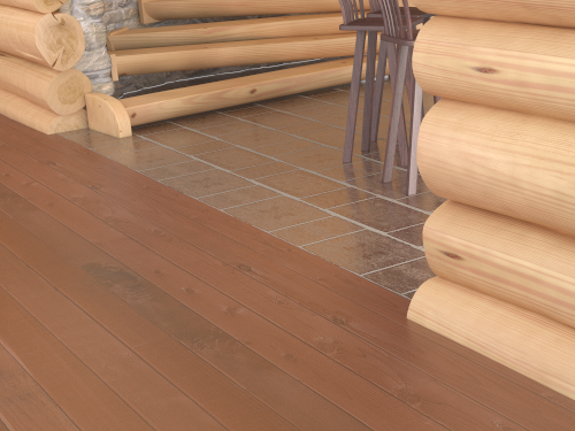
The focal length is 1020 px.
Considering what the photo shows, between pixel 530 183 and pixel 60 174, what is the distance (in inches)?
157

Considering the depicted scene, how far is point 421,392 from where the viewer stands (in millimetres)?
3482

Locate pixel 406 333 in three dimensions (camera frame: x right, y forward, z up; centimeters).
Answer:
(47, 395, -46)

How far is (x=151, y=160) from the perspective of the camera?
6.87 meters

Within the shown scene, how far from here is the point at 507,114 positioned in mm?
3603

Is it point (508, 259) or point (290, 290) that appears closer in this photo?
point (508, 259)

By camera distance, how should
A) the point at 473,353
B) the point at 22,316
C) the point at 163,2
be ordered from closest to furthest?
the point at 473,353 < the point at 22,316 < the point at 163,2

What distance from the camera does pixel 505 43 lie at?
3483mm

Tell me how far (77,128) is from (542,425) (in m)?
5.48

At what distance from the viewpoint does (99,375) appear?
378 centimetres

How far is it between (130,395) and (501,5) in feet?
6.11

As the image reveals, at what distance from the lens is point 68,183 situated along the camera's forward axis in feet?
21.1

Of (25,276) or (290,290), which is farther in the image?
(25,276)

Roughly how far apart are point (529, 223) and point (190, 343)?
1385 mm

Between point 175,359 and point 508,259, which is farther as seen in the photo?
point 175,359

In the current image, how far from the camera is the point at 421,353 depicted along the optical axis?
3778mm

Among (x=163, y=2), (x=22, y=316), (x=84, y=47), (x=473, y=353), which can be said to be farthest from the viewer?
(x=163, y=2)

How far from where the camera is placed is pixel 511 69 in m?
3.43

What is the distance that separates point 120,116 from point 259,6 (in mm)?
2242

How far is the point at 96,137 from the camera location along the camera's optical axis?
25.1 feet

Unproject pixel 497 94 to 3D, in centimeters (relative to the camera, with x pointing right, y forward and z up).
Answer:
(73, 354, 42)

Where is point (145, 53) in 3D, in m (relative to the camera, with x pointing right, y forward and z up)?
(-1.13, 8.28, 1.29)

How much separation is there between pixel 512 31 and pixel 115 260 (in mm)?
2355
